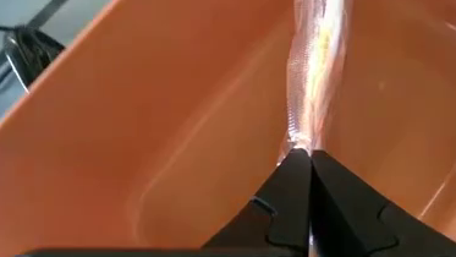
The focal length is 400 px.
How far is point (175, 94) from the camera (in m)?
0.189
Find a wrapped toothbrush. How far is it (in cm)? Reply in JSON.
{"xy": [319, 5], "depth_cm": 13.5}
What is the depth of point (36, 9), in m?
1.600
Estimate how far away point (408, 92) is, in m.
0.184
